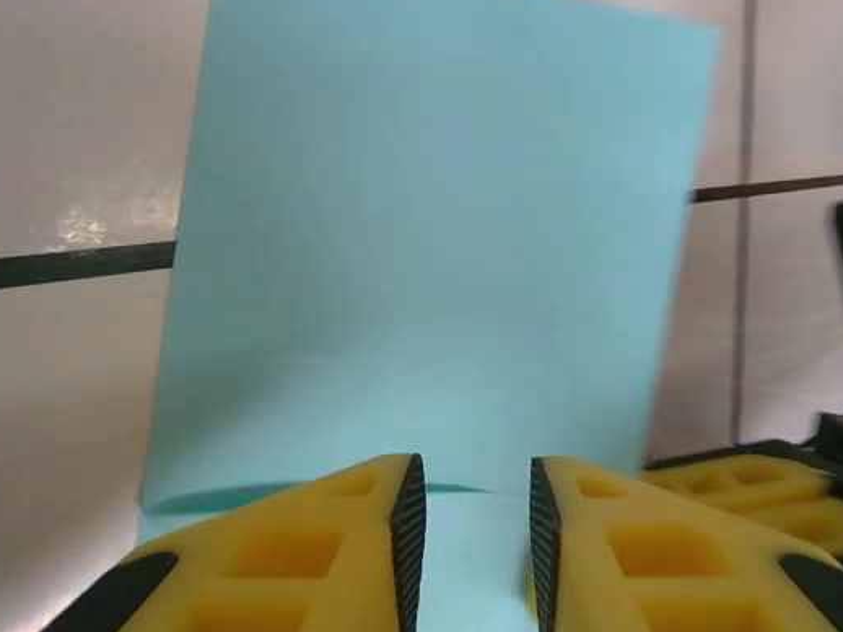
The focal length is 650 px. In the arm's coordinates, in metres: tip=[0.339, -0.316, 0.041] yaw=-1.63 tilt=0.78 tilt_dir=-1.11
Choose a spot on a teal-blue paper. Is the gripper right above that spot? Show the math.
Teal-blue paper: pixel (441, 163)
Going straight down, the gripper lands at: (358, 420)
Error right in the picture ≈ 0.018 m
Error up in the picture ≈ 0.047 m
Picture right, in the arm's axes = (cos(yaw), sin(yaw)) = (cos(-1.63), sin(-1.63)) = (-0.059, -0.998)
Picture up, in the arm's axes = (-sin(yaw), cos(yaw)) = (0.998, -0.059)
Move = error right × picture right + error up × picture up = 0.018 × (-0.059, -0.998) + 0.047 × (0.998, -0.059) = (0.046, -0.021) m
New position = tip + move = (0.339, -0.316) + (0.046, -0.021) = (0.385, -0.337) m
Distance to move = √(0.046² + (-0.021)²) = 0.051 m
Lined up (within 0.02 m)? 0.051 ≥ 0.02, so no
